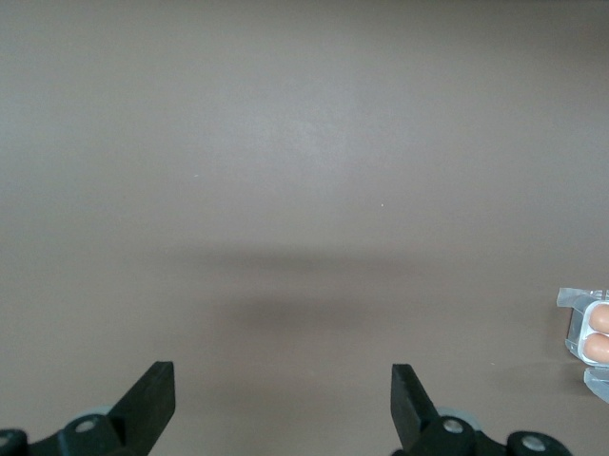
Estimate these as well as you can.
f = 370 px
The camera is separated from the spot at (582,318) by 21.2 in.
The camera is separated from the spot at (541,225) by 21.6 in.
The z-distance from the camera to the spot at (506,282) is 22.0 in.
